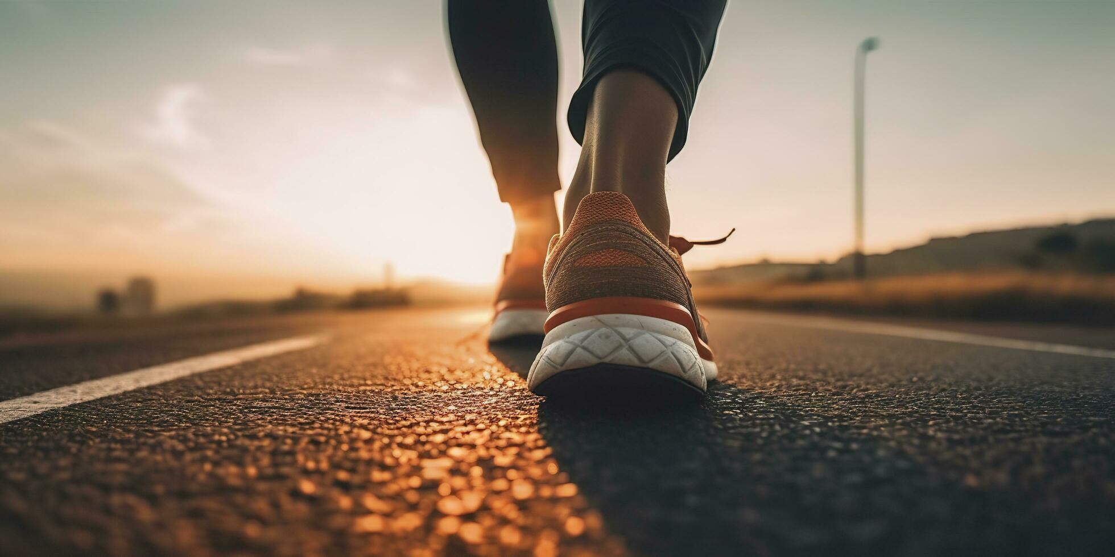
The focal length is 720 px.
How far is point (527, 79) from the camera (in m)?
0.686
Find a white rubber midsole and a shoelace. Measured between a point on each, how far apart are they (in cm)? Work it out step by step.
White rubber midsole: at (622, 349), depth ≈ 34.5 cm
Shoelace: at (692, 243), depth ≈ 47.6 cm
Gap in the image plane ≈ 8.1 cm
Depth gap = 47.6 - 34.5 = 13.1 cm
Total distance = √(gap in the image plane² + depth gap²) = √(8.1² + 13.1²) = 15.4 cm
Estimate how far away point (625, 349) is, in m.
0.345
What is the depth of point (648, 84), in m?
0.434
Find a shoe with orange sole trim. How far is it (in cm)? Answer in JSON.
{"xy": [619, 307], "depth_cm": 37.9}
